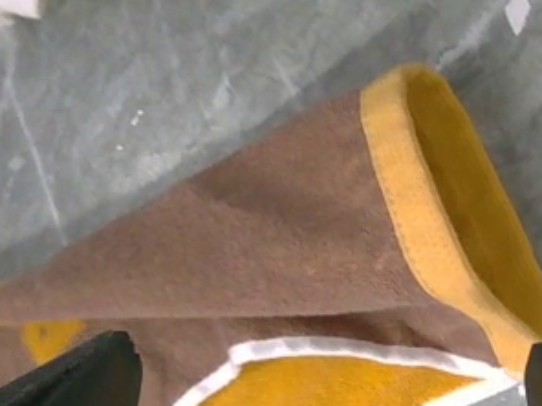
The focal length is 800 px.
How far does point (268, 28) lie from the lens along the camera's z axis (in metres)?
0.279

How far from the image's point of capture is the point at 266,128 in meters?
0.287

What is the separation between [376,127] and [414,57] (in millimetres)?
42

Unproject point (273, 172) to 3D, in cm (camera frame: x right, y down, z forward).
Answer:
(0.2, -0.9, 25.4)

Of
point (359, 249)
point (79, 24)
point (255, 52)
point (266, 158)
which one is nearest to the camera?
point (359, 249)

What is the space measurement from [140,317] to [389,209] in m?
0.111

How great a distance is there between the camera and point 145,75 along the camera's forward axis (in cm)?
30.7

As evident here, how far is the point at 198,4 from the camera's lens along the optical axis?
11.43 inches

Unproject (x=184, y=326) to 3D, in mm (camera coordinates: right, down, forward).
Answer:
(-32, 48, 307)

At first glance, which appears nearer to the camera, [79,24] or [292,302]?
[292,302]

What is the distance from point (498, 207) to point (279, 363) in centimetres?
10.2

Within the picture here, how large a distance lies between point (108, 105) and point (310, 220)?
0.385 ft

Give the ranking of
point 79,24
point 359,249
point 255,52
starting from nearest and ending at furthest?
point 359,249, point 255,52, point 79,24

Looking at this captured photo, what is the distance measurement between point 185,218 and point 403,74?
0.088m

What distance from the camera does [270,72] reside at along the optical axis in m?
0.282

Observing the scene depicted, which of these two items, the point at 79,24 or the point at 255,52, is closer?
the point at 255,52

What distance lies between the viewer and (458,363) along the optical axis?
0.255 metres

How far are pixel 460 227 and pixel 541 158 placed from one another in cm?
3.4

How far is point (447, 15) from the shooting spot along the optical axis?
0.814 ft

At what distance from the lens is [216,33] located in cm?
28.9

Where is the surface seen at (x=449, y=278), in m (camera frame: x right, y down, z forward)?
(0.049, 0.021, 0.211)

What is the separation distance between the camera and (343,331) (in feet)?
0.855

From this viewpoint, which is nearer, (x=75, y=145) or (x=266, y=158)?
(x=266, y=158)
